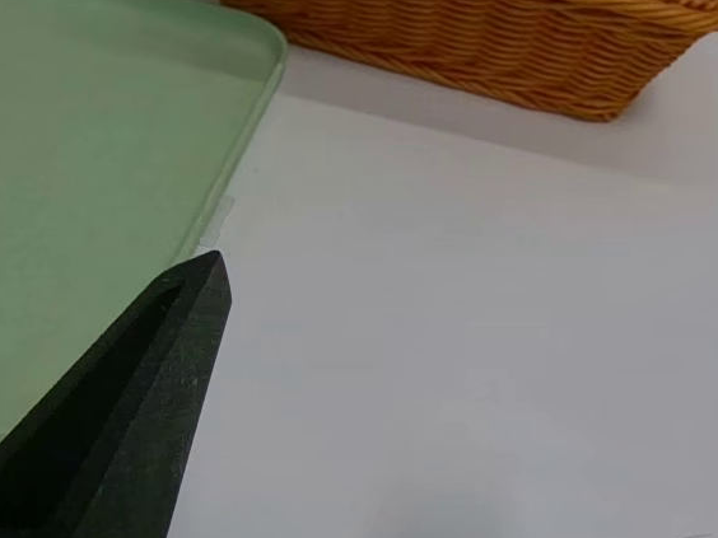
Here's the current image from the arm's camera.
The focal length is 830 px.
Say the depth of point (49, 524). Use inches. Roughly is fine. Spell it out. Three inches.
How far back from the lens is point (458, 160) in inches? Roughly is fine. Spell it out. Sixteen inches.
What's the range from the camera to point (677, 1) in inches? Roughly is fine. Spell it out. Fifteen inches.
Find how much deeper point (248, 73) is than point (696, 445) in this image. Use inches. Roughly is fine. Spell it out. Five inches.
